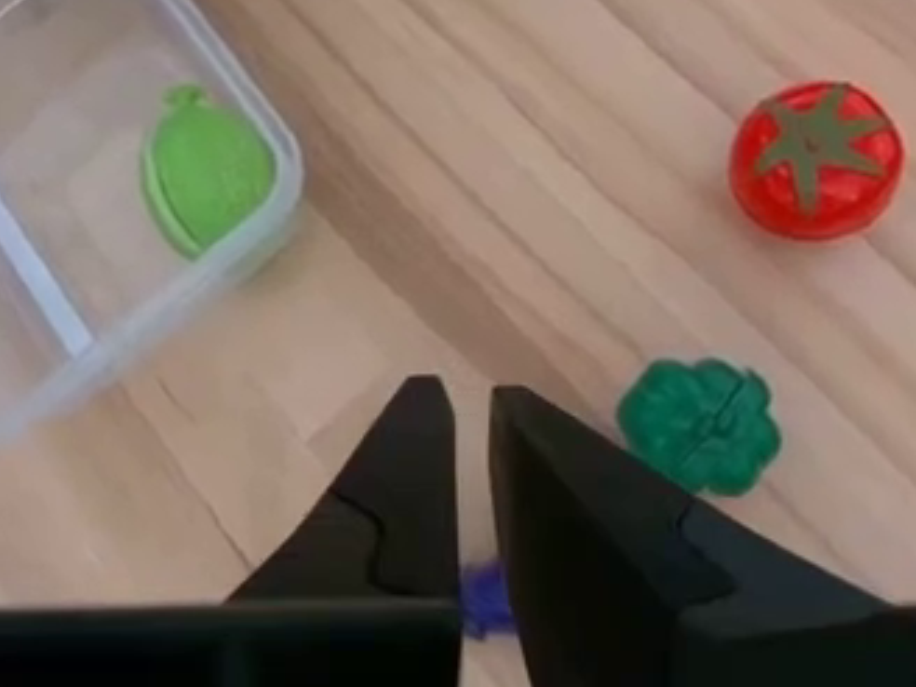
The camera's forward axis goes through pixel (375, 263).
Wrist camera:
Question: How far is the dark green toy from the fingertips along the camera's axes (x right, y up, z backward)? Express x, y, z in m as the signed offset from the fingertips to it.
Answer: (0.092, -0.031, -0.172)

